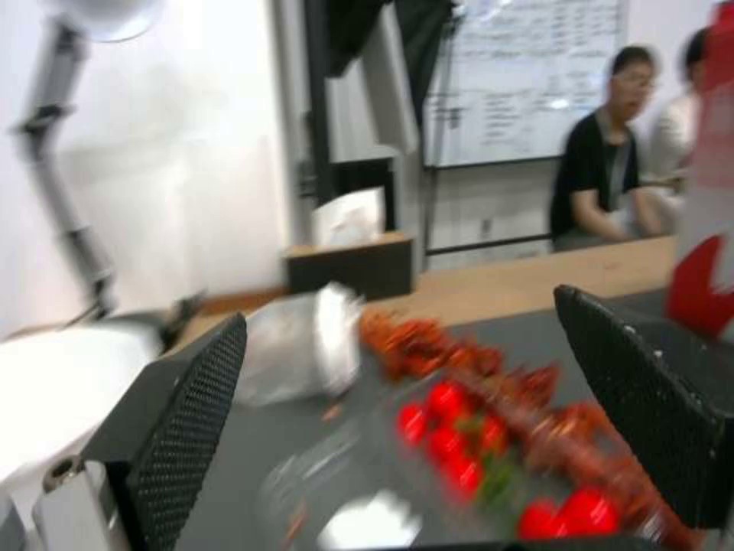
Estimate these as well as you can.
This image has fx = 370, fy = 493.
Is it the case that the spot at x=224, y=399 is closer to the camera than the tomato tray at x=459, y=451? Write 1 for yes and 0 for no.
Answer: 1
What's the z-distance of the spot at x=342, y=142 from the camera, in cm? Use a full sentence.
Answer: The depth of the spot at x=342, y=142 is 267.3 cm.
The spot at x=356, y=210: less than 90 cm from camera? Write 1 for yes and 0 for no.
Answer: 1
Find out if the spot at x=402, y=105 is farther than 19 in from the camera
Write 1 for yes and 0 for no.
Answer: 1
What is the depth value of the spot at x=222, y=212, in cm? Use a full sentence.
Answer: The distance from the camera to the spot at x=222, y=212 is 64.7 cm.
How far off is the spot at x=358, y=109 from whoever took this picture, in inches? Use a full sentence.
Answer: The camera is separated from the spot at x=358, y=109 by 104.0 in.
